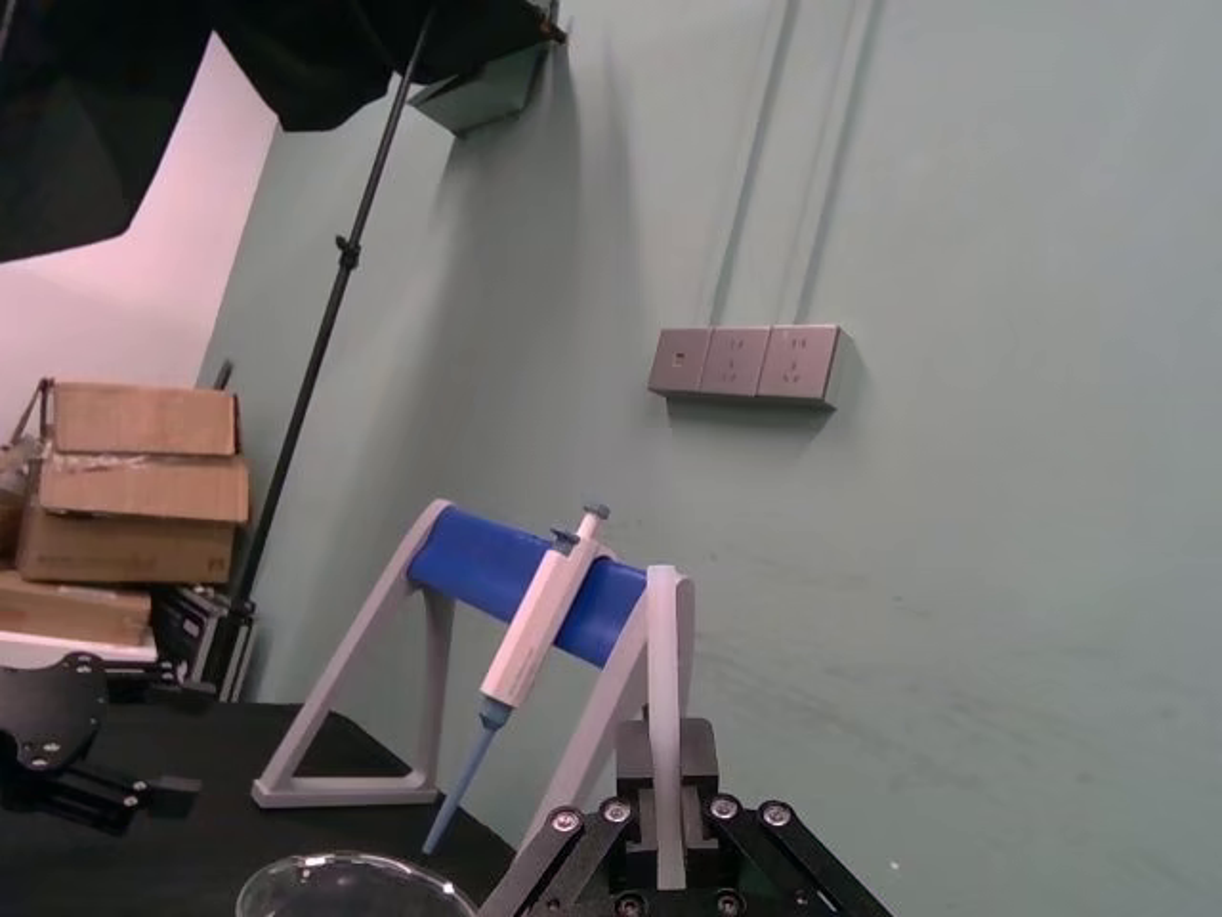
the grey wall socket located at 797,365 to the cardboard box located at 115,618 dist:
61.4 inches
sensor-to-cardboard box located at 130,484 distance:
65.4 inches
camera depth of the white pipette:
19.6 inches
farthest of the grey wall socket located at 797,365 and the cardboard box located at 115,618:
The cardboard box
